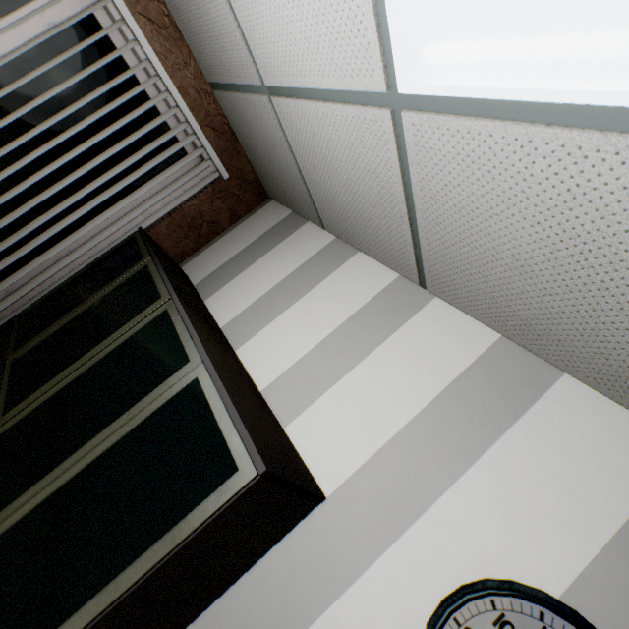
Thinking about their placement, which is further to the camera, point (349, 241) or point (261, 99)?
point (349, 241)

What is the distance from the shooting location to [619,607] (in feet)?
2.95

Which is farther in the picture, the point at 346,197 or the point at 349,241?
the point at 349,241

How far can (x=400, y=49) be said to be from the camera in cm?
92

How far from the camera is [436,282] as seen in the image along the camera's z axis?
1.62 m

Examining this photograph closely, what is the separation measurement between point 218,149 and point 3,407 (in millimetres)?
2287

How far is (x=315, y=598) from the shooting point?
1.15m

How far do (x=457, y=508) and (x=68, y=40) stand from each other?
11.1 ft

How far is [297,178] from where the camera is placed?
7.22 ft

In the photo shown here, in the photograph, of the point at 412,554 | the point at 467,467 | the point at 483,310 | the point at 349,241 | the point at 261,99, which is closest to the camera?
the point at 412,554

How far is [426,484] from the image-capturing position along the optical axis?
1241 millimetres

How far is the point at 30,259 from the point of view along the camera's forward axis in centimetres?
251

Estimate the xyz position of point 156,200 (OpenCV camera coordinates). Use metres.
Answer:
(-1.25, -0.90, 2.48)

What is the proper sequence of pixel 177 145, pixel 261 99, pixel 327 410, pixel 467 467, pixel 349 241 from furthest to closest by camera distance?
1. pixel 177 145
2. pixel 349 241
3. pixel 261 99
4. pixel 327 410
5. pixel 467 467

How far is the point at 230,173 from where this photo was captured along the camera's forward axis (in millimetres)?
2818

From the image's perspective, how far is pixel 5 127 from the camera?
2080 mm

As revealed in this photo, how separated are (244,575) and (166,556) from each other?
552 mm

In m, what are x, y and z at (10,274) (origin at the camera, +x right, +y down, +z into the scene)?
(-2.41, -0.32, 2.49)

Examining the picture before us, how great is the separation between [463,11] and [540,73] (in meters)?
0.23

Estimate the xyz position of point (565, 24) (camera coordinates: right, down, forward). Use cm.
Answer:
(48, -56, 60)

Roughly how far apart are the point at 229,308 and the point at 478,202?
1.76m

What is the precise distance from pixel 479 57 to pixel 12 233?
3.12m

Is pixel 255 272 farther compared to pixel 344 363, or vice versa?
pixel 255 272
